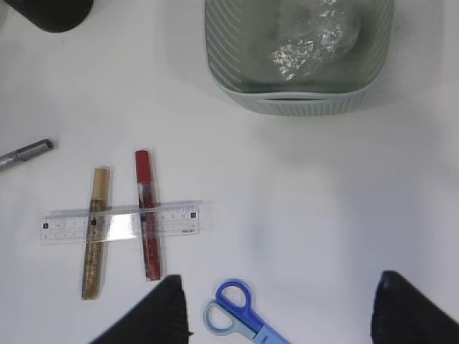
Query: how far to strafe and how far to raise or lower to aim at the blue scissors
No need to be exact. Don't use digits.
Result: two centimetres to the left and twenty-one centimetres down
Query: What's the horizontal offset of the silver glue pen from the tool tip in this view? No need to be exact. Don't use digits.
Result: twenty-five centimetres to the left
